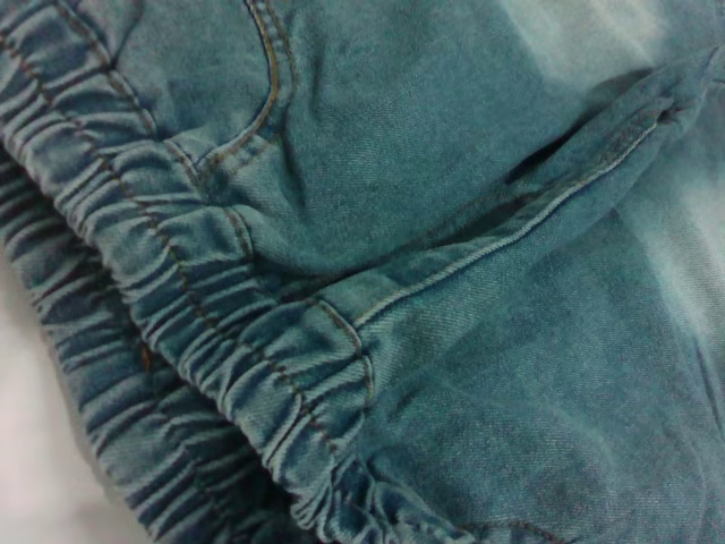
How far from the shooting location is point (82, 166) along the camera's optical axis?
19.1cm

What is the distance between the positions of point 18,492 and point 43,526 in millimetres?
11

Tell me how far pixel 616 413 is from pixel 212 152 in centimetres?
18.6

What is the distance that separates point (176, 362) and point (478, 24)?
0.709 feet

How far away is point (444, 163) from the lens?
0.881 ft

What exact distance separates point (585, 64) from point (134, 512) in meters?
0.307

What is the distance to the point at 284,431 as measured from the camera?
190 mm

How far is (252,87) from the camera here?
243 mm

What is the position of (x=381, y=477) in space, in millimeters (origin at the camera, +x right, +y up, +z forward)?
(8, -64, 219)

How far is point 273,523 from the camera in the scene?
196 mm

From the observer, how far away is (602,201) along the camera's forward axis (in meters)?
0.284

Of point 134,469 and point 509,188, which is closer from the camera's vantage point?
point 134,469

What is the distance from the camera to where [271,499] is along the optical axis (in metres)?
0.199

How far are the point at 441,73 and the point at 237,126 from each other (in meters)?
0.101

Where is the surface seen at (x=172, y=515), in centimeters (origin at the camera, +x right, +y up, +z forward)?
(-4.8, -6.4, 18.4)

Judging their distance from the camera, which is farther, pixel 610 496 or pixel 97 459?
pixel 610 496

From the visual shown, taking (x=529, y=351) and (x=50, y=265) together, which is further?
(x=529, y=351)

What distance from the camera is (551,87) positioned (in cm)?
33.4

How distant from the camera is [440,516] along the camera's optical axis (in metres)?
0.223

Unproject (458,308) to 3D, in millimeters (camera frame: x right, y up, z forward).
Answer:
(35, -11, 234)

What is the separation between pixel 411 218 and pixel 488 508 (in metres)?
0.103
